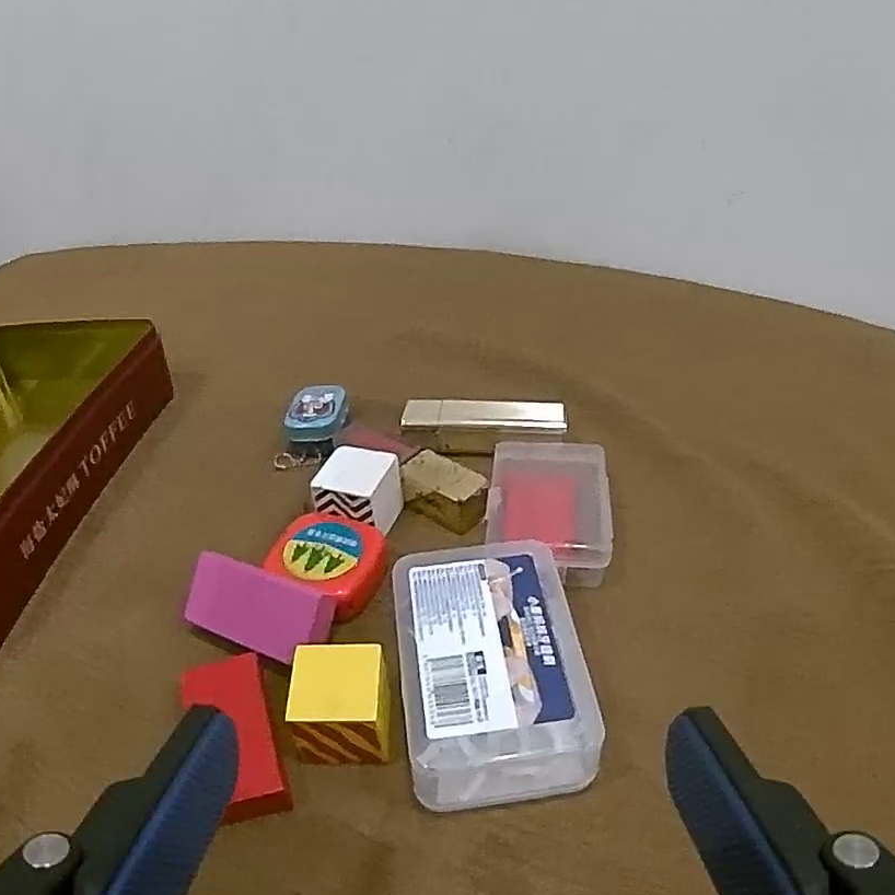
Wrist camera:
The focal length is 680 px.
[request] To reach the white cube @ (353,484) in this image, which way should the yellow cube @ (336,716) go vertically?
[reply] Up
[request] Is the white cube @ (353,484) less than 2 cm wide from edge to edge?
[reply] No
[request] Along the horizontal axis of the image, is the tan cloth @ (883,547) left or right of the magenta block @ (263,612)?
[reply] Right
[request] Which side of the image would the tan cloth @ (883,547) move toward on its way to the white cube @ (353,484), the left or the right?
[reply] Left
